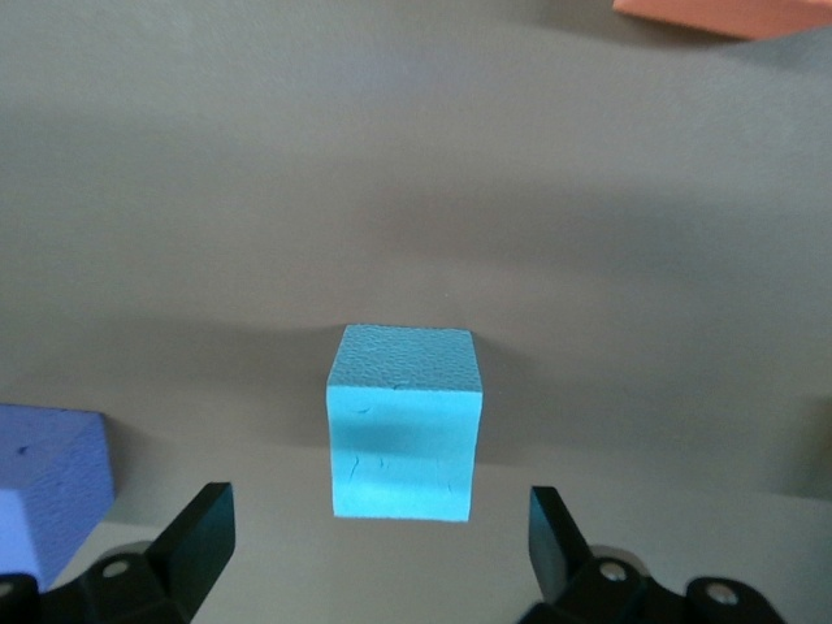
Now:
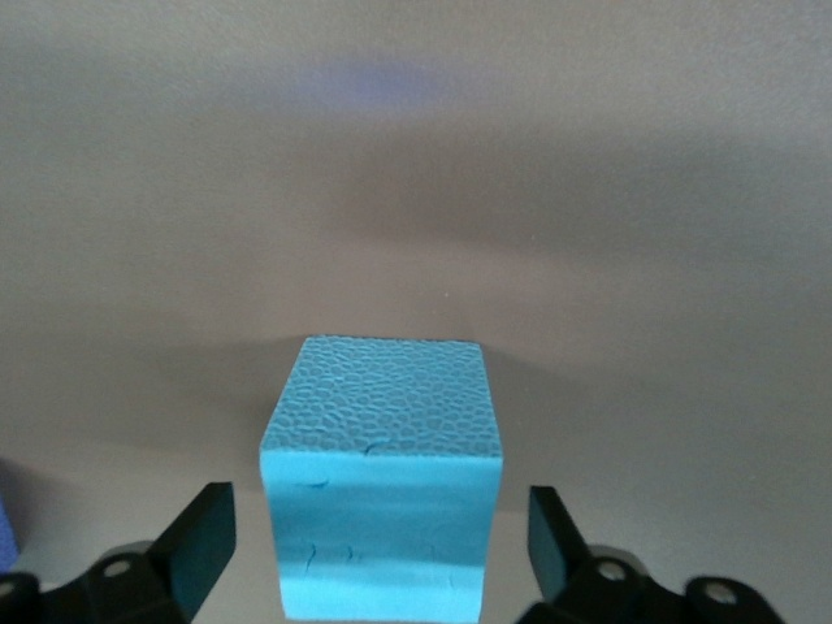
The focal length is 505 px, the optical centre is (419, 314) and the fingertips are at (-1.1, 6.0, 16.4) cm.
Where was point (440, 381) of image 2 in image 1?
[442, 352]
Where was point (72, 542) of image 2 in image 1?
[157, 489]
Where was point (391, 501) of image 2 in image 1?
[410, 424]
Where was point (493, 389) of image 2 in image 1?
[480, 365]
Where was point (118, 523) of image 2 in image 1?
[195, 473]
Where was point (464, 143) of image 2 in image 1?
[460, 191]
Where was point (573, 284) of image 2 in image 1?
[537, 289]
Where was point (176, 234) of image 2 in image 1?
[259, 251]
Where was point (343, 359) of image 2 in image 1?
[374, 338]
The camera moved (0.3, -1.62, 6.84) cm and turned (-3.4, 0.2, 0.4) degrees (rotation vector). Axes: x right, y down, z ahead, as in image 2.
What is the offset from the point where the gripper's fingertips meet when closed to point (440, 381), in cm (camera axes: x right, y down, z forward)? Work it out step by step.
In image 1: (442, 352)
Lens distortion: small
Without the rotation = (442, 352) rotated by (3.4, -0.2, -0.4) degrees = (440, 322)
Disparity in y = 322 - 381 = -59 px
Pixels from centre = 322 - 314 = 8 px
Depth = (focal length * move down - pixels from centre * move ahead) / disparity = (505 * (-1.62) - 8 * 6.84) / (-59) = (-818.1 - 54.72) / (-59) = -872.82 / (-59) = 14.8 cm
Right of the camera = (x - centre x) * depth / focal length = (440 - 419) * 14.8 / 505 = 0.6 cm
Down from the camera = (y - centre y) * depth / focal length = (381 - 314) * 14.8 / 505 = 2.0 cm
From the fingertips = (right, down, depth) - fingertips = (0.6, 2.0, 14.8) - (-1.1, 6.0, 16.4) = (1.7, -4.0, -1.6) cm
Is that point where the fingertips would close? no
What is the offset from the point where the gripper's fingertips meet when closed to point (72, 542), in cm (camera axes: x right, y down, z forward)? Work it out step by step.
In image 1: (157, 489)
Lens distortion: small
Without the rotation = (157, 489) rotated by (3.4, -0.2, -0.4) degrees = (161, 458)
Disparity in x = 161 - 72 = 89 px
Pixels from centre = 161 - 419 = -258 px
Depth = (focal length * move right - pixels from centre * move ahead) / disparity = (505 * 0.3 - (-258) * 6.84) / 89 = (151.5 - (-1764.72)) / 89 = 1916.22 / 89 = 21.5 cm
Right of the camera ≈ -15.0 cm
Down from the camera ≈ 9.9 cm
From the fingertips = (right, down, depth) - fingertips = (-15.0, 9.9, 21.5) - (-1.1, 6.0, 16.4) = (-13.9, 3.9, 5.1) cm
Is that point where the fingertips would close? no
